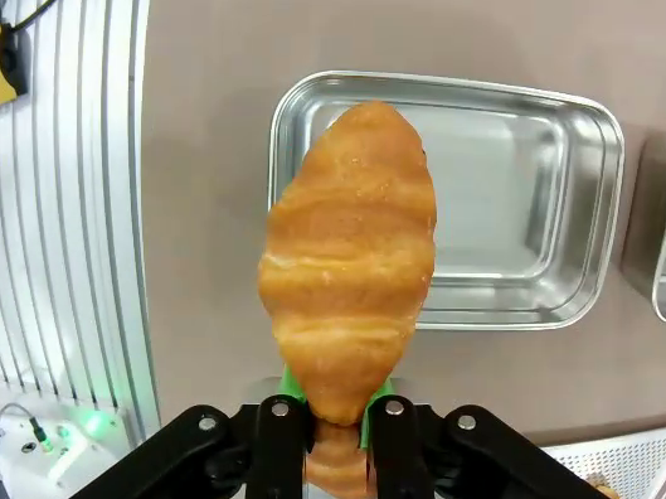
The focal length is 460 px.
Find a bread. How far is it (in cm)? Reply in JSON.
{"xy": [350, 251], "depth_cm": 11.2}
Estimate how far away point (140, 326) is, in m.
0.45
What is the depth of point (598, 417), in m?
0.32
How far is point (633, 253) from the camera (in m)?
0.27
